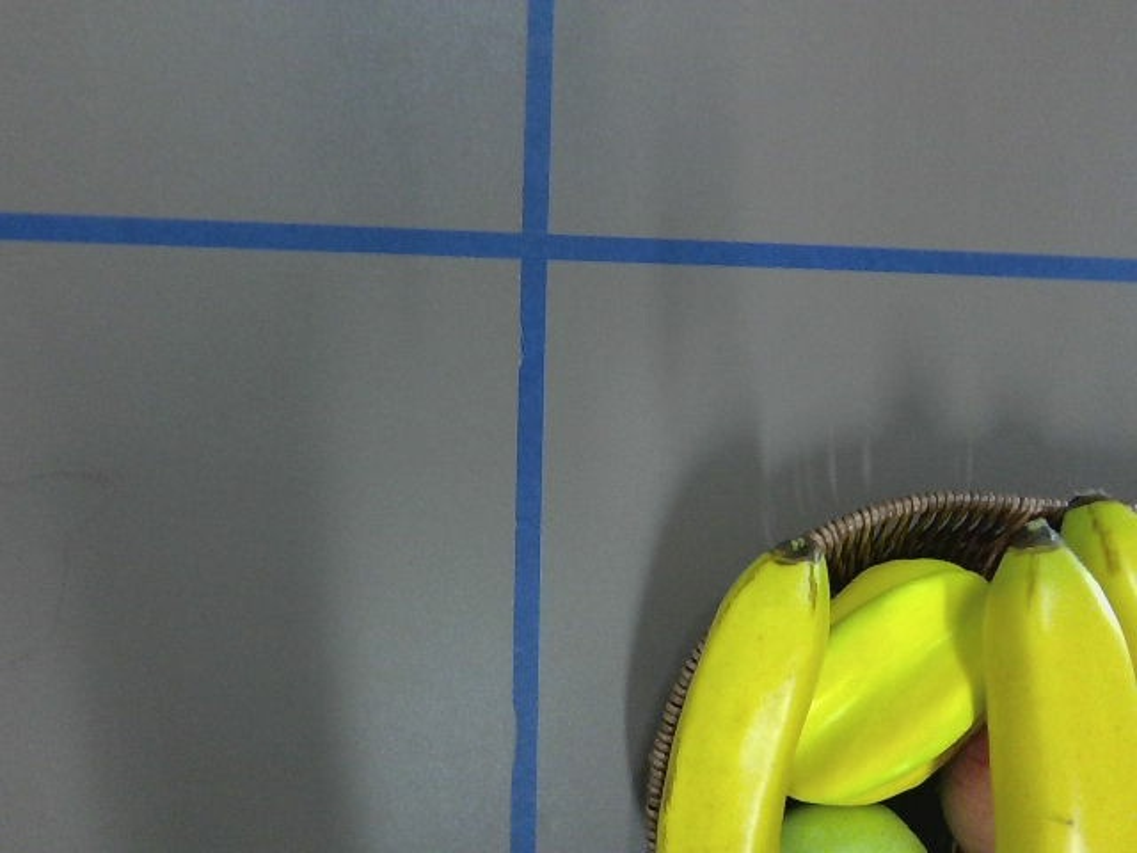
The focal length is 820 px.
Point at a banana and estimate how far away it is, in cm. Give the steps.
Pixel: (755, 674)
Edge pixels: (689, 685), (803, 712)
Apparent span = √((803 − 689)² + (712 − 685)²) = 117 px
Actual span ≈ 3.6 cm
Distance from the camera = focal length × actual span ÷ apparent span = 820 × 3.6 ÷ 117 = 25.2 cm
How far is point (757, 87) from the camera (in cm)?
32.7
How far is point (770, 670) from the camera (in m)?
0.26
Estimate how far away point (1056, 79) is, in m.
0.34
